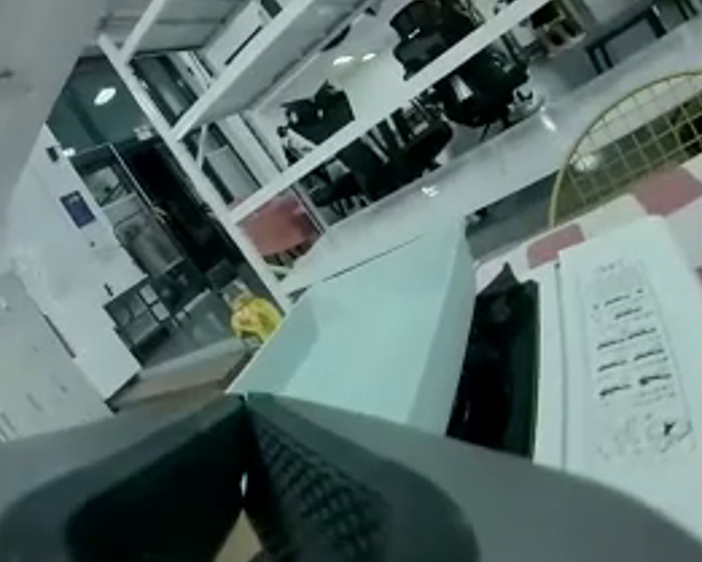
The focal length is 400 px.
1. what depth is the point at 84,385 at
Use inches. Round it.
139 in
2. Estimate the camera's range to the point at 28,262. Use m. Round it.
3.41 m
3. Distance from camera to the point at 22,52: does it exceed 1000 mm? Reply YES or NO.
YES
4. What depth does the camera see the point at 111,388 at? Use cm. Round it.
373 cm
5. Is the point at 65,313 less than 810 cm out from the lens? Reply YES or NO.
YES
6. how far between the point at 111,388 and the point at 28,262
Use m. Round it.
1.61 m
